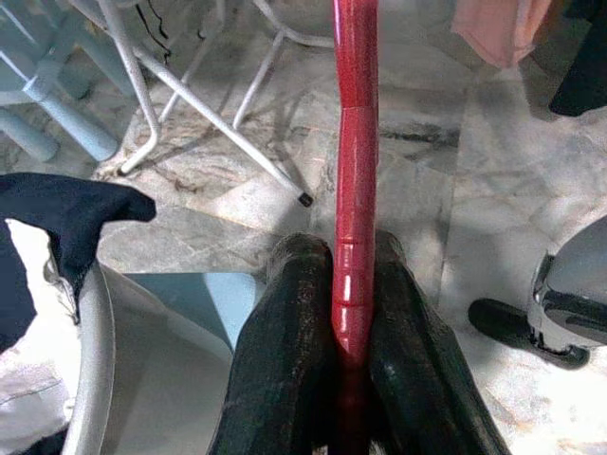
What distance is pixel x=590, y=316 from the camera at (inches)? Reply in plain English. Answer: The range from the camera to pixel x=590, y=316 is 14.1 inches.
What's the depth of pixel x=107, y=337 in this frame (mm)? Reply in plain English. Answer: The z-distance from the camera to pixel x=107, y=337 is 222 millimeters.
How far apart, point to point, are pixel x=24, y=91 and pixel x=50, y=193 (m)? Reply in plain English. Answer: The distance separating pixel x=24, y=91 and pixel x=50, y=193 is roughly 0.870 meters.
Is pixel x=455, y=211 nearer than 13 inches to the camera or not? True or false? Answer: False.
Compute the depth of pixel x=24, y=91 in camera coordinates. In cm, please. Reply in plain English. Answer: The z-distance from the camera to pixel x=24, y=91 is 92.8 centimeters.
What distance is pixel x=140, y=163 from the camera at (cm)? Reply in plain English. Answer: The camera is separated from pixel x=140, y=163 by 109.7 centimeters.
